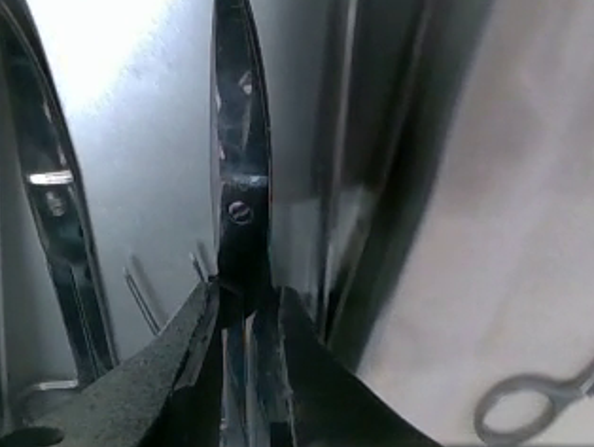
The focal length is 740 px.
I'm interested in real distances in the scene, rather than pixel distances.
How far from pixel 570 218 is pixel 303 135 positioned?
0.069m

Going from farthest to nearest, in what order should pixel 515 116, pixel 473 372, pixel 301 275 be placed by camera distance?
pixel 473 372
pixel 301 275
pixel 515 116

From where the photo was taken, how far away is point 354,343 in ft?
0.657

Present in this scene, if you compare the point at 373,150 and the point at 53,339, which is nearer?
the point at 373,150

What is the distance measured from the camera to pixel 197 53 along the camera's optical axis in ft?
0.484

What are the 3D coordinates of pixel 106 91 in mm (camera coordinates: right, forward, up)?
(-39, 151, 27)

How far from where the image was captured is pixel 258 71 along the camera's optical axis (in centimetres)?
11.9

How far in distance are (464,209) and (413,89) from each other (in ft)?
0.115

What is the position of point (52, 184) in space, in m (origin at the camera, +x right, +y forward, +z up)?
(-0.055, 0.163, 0.009)

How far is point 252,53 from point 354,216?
0.214ft

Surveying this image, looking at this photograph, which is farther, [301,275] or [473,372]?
[473,372]

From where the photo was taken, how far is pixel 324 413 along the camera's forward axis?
83 millimetres

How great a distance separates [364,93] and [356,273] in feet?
0.162

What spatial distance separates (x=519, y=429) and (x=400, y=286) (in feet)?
0.241

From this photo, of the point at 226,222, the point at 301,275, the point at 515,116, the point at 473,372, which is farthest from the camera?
the point at 473,372

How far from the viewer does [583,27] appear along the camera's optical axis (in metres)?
0.149

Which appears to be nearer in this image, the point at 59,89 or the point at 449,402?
the point at 59,89

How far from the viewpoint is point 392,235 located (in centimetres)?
17.9

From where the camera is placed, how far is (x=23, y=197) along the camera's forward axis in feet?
0.541

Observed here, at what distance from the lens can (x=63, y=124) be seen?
0.155 metres

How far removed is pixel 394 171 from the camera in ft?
0.549

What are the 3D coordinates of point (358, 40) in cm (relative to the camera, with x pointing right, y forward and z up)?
(1.2, 14.8, 3.7)
